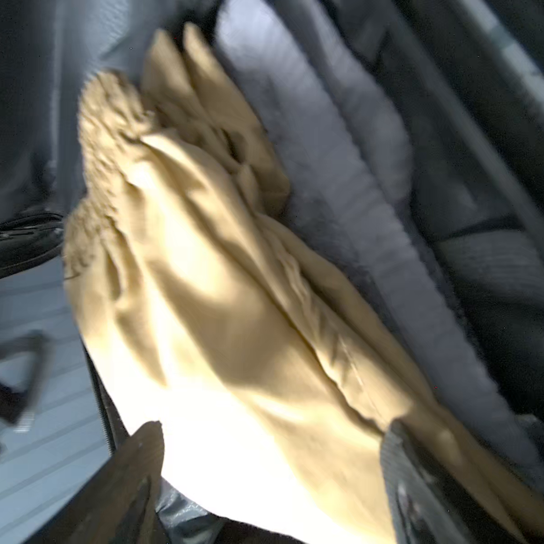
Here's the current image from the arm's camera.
TCP vertical move in camera frame for the grey towel at (341, 216): Up
the grey towel at (341, 216) depth along approach from the gripper tips: 0.047 m
alignment offset from the gripper's centerline to the tan garment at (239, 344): Left 0.010 m, then up 0.021 m
the tan garment depth along approach from the gripper tips: 0.017 m
the grey towel at (341, 216) L/R of the jaws: Right
